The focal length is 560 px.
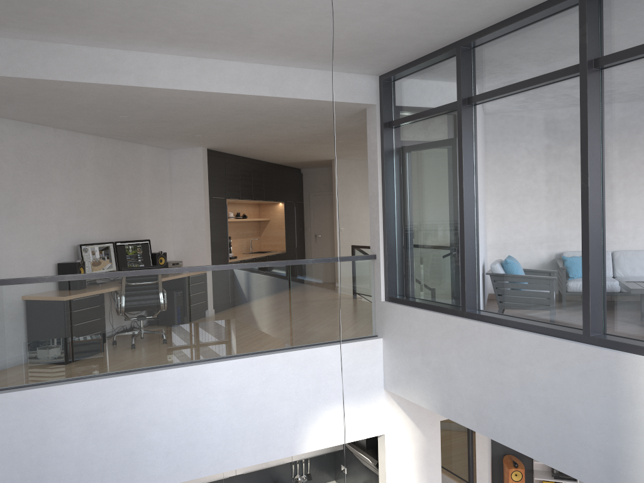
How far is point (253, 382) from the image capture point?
5363mm

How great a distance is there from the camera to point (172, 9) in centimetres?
391

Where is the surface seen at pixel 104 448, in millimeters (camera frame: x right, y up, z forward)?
(-1859, -1768, 4772)

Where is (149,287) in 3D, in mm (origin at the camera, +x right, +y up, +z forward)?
(-1545, -415, 5009)

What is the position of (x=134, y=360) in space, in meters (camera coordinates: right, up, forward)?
(-1.67, -1.05, 4.96)

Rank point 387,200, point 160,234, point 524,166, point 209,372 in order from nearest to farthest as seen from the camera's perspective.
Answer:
point 524,166 → point 209,372 → point 387,200 → point 160,234

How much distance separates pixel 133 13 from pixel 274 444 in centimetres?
401

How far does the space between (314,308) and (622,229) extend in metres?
3.03

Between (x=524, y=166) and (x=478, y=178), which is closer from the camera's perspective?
(x=524, y=166)

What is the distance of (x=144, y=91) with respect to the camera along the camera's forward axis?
502 centimetres

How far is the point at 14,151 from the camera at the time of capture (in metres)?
6.16

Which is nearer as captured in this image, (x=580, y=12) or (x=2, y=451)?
(x=580, y=12)

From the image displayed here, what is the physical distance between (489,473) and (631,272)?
18.0 ft

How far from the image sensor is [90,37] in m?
4.43

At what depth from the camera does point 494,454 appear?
29.2ft

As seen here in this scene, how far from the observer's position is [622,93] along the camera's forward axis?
3.61 m

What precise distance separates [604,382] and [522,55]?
2483 mm

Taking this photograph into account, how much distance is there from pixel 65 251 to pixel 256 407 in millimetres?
3262

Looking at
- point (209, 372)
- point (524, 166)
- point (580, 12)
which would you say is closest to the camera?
point (580, 12)

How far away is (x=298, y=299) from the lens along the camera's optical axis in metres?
5.67

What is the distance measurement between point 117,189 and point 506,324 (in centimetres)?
563

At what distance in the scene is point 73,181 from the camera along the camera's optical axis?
23.0 feet

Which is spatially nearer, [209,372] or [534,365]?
[534,365]
